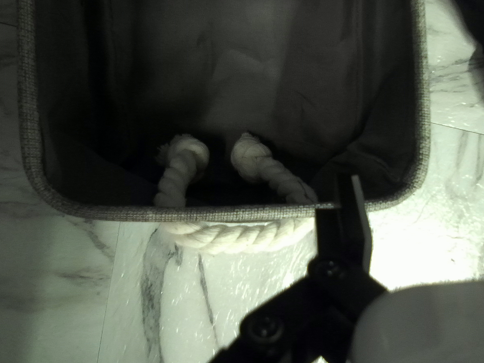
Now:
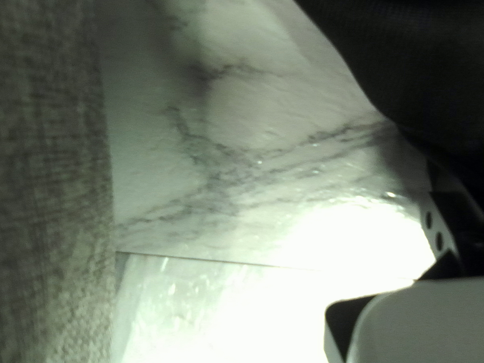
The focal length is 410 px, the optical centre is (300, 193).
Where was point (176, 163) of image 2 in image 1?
hidden
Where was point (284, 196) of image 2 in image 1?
[444, 88]
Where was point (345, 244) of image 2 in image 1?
[469, 116]
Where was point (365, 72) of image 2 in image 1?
out of view
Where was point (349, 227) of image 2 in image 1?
[471, 107]
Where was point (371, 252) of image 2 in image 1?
[481, 121]
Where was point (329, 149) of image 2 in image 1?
[464, 68]
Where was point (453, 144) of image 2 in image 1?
out of view
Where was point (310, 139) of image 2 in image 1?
[456, 62]
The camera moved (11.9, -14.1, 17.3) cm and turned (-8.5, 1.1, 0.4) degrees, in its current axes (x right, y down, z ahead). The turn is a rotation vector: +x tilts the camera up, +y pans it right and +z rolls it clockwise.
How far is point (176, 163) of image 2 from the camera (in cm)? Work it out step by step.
Same point in image 1: hidden, so can't triangulate
Depth by eye ≈ 14.6 cm
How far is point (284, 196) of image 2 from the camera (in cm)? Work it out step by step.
Same point in image 1: (444, 88)
Lens distortion: small
With the camera's turn undone = (444, 88) rotated by (8.5, -1.1, -0.4) degrees = (441, 20)
Shift in y = 20 - 196 = -176 px
Pixels from centre = 20 - 193 = -173 px
Depth = (focal length * move down - pixels from centre * move ahead) / shift = (410 * (-14.1) - (-173) * 17.3) / (-176) = (-5781 - (-2992.9)) / (-176) = -2788.1 / (-176) = 15.8 cm
